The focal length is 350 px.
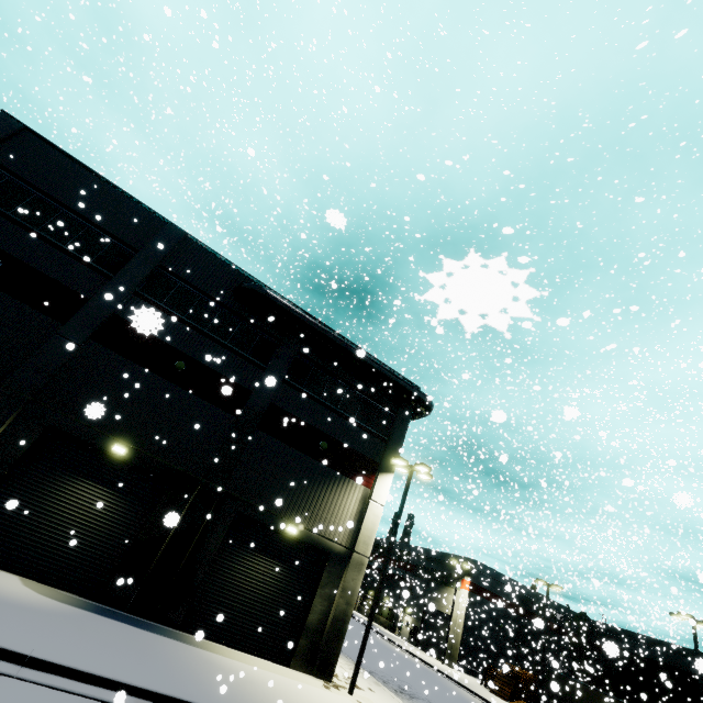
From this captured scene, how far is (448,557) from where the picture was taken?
151ft

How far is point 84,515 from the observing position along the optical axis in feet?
43.5

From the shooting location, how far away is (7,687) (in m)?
6.94

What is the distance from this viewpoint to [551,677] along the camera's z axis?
35.9m

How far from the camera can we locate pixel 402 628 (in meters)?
46.3

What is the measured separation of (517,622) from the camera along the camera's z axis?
43.3 meters

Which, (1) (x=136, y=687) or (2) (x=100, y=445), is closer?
(1) (x=136, y=687)

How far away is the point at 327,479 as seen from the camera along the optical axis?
17875 millimetres

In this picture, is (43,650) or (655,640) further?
(655,640)

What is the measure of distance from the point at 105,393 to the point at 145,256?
6718 millimetres

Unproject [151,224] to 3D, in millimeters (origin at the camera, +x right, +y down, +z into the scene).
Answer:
(-10078, -6378, 17672)

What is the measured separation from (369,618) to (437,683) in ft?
60.9

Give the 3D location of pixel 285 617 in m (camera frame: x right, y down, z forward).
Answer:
(-2.90, 11.63, 15.35)

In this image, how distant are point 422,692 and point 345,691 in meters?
11.2

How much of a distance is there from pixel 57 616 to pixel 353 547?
11336 millimetres

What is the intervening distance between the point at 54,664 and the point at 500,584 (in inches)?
1937

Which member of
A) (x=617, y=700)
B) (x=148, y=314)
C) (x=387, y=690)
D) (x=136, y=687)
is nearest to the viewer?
(x=148, y=314)

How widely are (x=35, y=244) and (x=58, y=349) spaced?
194 inches

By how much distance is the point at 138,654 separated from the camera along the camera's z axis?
9.98 m

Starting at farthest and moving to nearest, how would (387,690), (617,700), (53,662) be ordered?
(617,700) > (387,690) > (53,662)

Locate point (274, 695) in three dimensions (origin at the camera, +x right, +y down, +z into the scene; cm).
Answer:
(-246, 1095, 1118)

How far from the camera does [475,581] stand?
138 ft

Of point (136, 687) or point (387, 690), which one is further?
point (387, 690)
